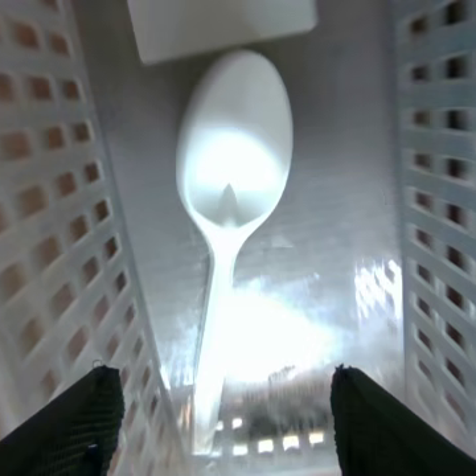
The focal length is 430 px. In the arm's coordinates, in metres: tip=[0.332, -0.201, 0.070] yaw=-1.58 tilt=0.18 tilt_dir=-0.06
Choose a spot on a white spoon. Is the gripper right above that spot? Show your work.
White spoon: pixel (234, 152)
Where the gripper would land: (217, 271)
Gap right in the image ≈ 0.006 m
Gap up in the image ≈ 0.047 m
Image right, in the arm's axes = (cos(yaw), sin(yaw)) = (cos(-1.58), sin(-1.58)) = (-0.009, -1.000)
Image up, in the arm's axes = (-sin(yaw), cos(yaw)) = (1.000, -0.009)
Move = gap right · image right + gap up · image up = 0.006 · (-0.009, -1.000) + 0.047 · (1.000, -0.009) = (0.047, -0.006) m
Target = tip + move = (0.332, -0.201) + (0.047, -0.006) = (0.379, -0.207) m
Distance to move = √(0.047² + (-0.006)²) = 0.047 m
Lined up (within 0.02 m)? 0.047 ≥ 0.02, so no
